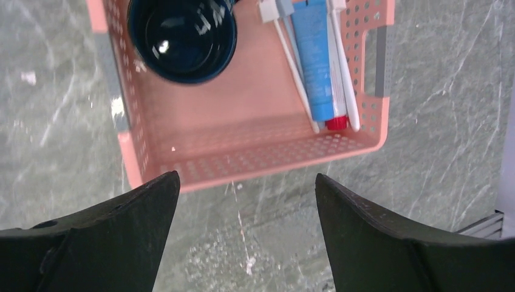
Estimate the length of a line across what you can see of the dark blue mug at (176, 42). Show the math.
Actual size ≈ 8.5 cm
Opposite edges: (132, 42), (235, 42)
Apparent size = 235 - 132 = 103 px
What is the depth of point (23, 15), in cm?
24.5
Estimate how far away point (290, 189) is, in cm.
39.6
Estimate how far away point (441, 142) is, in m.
0.490
